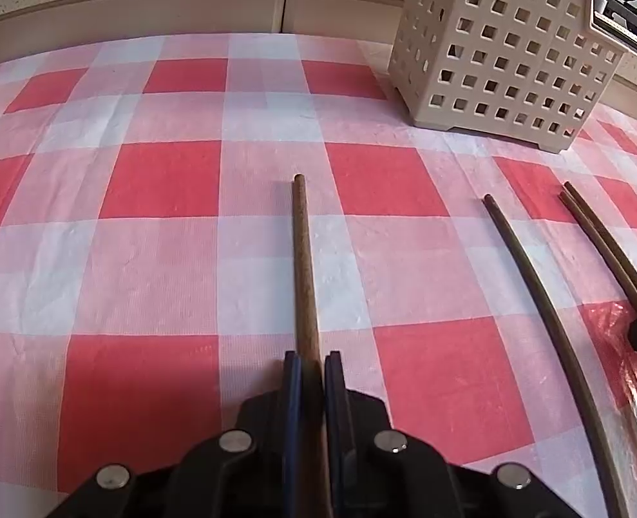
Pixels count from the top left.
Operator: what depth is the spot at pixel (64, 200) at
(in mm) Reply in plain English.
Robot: The camera sees the spot at pixel (64, 200) at a depth of 164 millimeters.
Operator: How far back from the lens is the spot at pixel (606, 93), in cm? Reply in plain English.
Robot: The spot at pixel (606, 93) has a depth from the camera of 38.6 centimeters.
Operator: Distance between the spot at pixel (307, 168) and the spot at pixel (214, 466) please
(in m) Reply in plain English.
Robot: Between the spot at pixel (307, 168) and the spot at pixel (214, 466), the distance is 0.160 meters.
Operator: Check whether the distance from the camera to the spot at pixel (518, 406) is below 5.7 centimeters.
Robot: no
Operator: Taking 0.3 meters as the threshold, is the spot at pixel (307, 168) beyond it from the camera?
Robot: no
